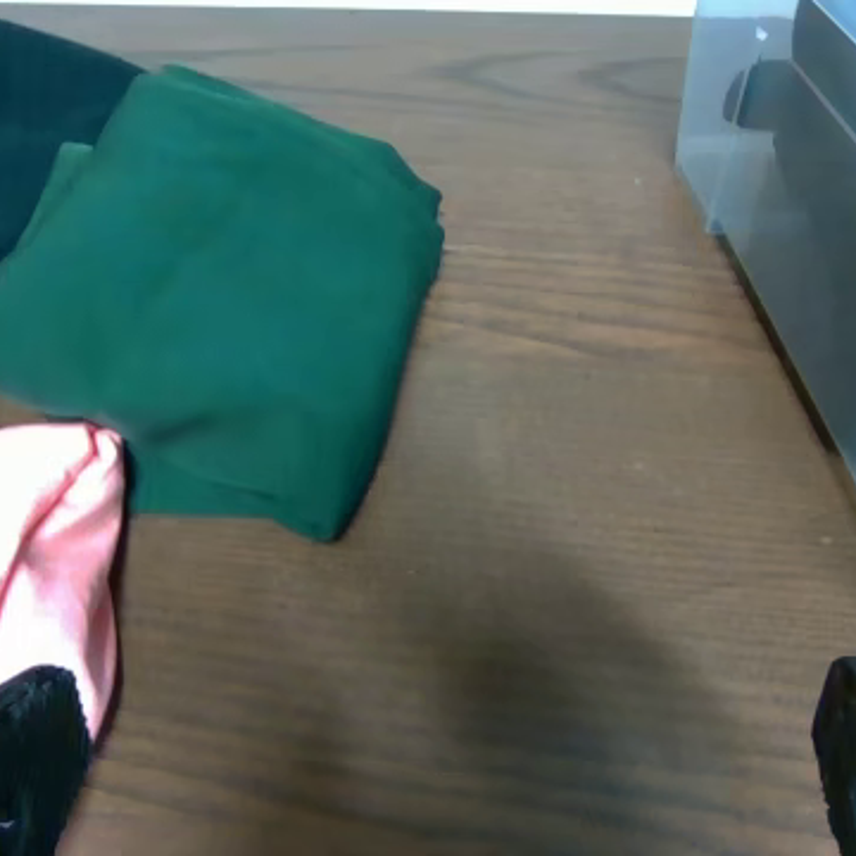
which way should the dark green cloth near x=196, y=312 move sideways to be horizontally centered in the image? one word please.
right

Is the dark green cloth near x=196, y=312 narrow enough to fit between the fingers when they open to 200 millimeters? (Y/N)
Y

